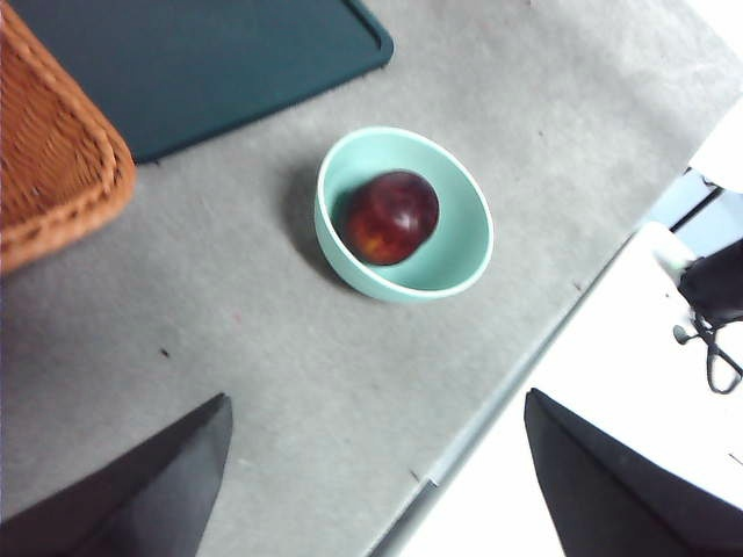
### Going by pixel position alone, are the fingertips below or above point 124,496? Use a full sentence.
The fingertips appear above point 124,496 in the image.

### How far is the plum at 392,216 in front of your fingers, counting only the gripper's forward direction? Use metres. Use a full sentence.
Only counting the approach direction, the plum at 392,216 is forward of the fingertip plane by 0.211 metres.

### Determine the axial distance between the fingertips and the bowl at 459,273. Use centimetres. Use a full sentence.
Ignoring sideways offset, the bowl at 459,273 is ahead of the fingertips along the tool axis by 21.5 centimetres.

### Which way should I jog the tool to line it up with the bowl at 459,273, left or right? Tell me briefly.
The bowl at 459,273 lies to the gripper's right.

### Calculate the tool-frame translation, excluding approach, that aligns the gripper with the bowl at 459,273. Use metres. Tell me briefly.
The gripper should go 0.050 metres right and 0.045 metres down.

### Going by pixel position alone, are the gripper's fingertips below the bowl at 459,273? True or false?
True.

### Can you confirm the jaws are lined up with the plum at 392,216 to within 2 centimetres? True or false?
true

